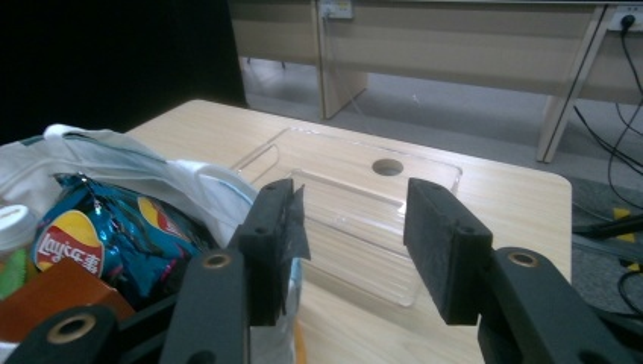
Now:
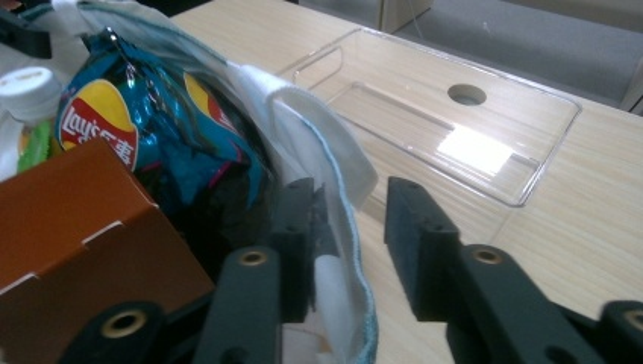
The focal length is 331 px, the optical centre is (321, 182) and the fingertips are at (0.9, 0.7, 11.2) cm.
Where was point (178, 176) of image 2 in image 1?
[136, 276]
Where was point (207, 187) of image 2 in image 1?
[159, 280]
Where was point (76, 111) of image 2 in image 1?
[51, 236]
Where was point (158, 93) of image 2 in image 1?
[118, 219]
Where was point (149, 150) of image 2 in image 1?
[112, 259]
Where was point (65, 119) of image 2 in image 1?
[41, 244]
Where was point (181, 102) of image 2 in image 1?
[135, 222]
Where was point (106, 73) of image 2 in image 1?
[77, 205]
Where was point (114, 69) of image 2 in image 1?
[84, 201]
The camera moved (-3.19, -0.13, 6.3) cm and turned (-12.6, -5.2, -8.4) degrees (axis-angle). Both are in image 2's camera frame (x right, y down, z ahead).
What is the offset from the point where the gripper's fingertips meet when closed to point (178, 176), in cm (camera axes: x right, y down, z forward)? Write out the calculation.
In image 1: (136, 276)
Lens distortion: small
Corrected for the turn = (136, 276) rotated by (12.6, 5.2, 8.4) degrees = (172, 175)
Disparity in x = 172 - 178 = -6 px, too small to triangulate
Estimated depth ≈ 17.3 cm
Right of the camera = (x - centre x) · depth / focal length = (178 - 321) · 17.3 / 331 = -7.5 cm
Down from the camera = (y - centre y) · depth / focal length = (176 - 182) · 17.3 / 331 = -0.3 cm
From the fingertips = (right, down, depth) - fingertips = (-7.5, -0.3, 17.3) - (0.9, 0.7, 11.2) = (-8.4, -1.0, 6.1) cm
Between the fingers? no
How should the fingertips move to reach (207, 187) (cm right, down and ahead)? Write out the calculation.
In image 1: (159, 280)
Lens distortion: small
Corrected for the turn = (159, 280) rotated by (12.6, 5.2, 8.4) degrees = (193, 182)
Disparity in x = 193 - 207 = -14 px
Pixels from centre = 193 - 321 = -128 px
Depth = (focal length · move right - pixels from centre · move ahead) / disparity = (331 · (-3.19) - (-128) · 6.3) / (-14) = (-1055.89 - (-806.4)) / (-14) = -249.49 / (-14) = 17.8 cm
Right of the camera = (x - centre x) · depth / focal length = (207 - 321) · 17.8 / 331 = -6.1 cm
Down from the camera = (y - centre y) · depth / focal length = (187 - 182) · 17.8 / 331 = 0.3 cm
From the fingertips = (right, down, depth) - fingertips = (-6.1, 0.3, 17.8) - (0.9, 0.7, 11.2) = (-7.0, -0.4, 6.6) cm
Between the fingers? no
